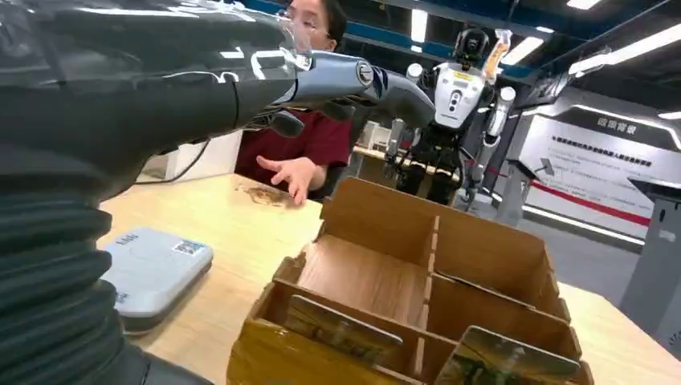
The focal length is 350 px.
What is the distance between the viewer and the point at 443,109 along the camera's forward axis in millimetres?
1959

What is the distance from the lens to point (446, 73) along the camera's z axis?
192.9cm

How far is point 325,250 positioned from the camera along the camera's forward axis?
0.314 meters

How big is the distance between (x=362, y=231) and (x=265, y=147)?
57.1 centimetres

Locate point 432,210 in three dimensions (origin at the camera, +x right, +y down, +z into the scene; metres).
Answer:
(0.078, 0.015, 0.311)

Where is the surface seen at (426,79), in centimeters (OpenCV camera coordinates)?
(46.4, -67.0, 200.3)

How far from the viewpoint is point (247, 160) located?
83.8cm

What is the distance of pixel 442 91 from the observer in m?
1.943

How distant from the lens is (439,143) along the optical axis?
2.106m

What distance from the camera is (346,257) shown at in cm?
31.3

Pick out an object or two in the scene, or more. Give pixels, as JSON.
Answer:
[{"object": "box", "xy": [418, 273]}]

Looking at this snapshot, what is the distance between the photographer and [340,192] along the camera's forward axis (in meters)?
0.324

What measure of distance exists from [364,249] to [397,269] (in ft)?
0.123
